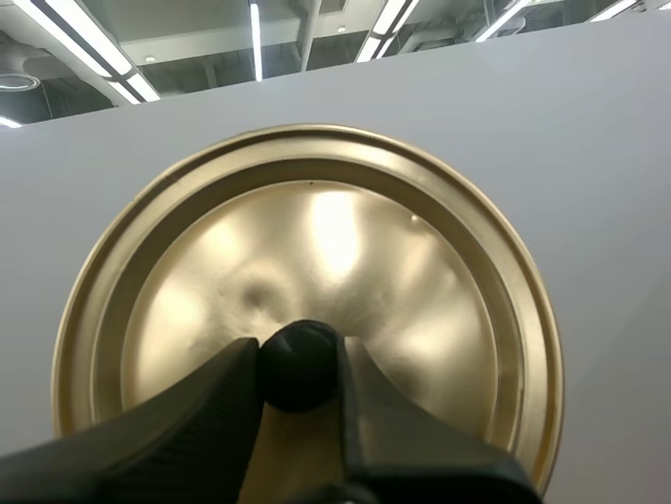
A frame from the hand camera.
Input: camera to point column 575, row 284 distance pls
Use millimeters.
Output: 492
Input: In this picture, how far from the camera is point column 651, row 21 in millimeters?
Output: 473
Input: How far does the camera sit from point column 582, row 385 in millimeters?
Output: 505
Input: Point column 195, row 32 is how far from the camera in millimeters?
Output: 2390
